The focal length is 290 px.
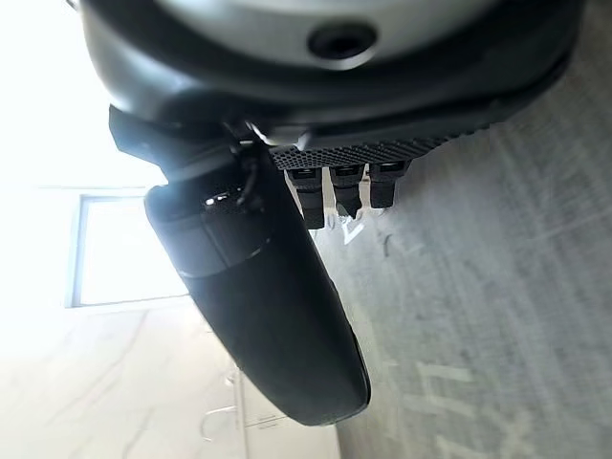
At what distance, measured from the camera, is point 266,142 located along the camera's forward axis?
0.198ft

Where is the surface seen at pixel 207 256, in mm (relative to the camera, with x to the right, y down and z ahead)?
(-21, 4, 61)

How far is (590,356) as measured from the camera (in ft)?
1.979

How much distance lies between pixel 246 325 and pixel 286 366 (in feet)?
0.048

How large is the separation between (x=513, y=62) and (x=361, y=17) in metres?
0.024

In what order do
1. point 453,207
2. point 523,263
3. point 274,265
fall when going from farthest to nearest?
point 453,207 > point 523,263 > point 274,265

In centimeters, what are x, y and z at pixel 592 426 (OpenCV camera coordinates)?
(61.9, 40.6, 60.0)

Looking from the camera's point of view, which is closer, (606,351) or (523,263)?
(606,351)

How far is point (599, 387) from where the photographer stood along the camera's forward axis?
58.7cm

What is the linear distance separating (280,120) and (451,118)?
0.099ft

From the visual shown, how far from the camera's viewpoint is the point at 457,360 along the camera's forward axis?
3.195 ft

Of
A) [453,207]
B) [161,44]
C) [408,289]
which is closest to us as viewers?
[161,44]

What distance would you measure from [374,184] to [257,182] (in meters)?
0.110

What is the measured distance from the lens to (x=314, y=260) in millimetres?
69

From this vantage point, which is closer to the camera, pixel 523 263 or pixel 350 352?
pixel 350 352

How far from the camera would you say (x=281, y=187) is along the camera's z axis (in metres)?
0.066

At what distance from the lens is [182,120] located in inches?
2.05

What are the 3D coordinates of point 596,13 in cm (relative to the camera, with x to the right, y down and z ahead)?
(57.9, -44.8, 54.6)

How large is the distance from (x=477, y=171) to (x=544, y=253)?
0.292m

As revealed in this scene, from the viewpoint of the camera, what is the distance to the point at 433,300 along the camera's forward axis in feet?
3.494

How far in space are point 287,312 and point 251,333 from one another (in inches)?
0.41

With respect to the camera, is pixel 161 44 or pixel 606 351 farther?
pixel 606 351

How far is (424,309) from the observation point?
112.2 cm
